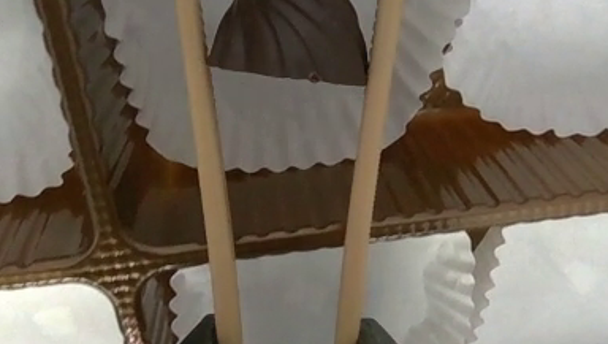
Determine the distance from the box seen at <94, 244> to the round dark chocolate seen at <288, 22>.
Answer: About 57 mm
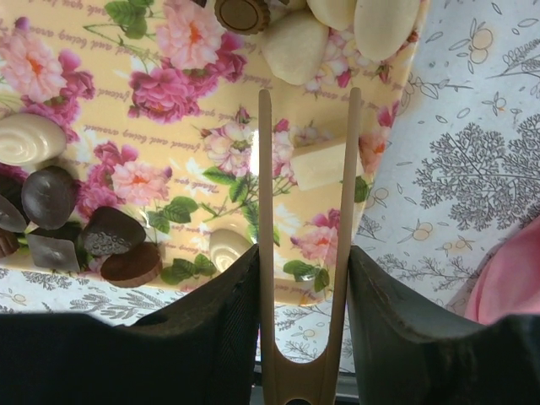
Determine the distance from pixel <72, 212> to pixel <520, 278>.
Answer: About 282 mm
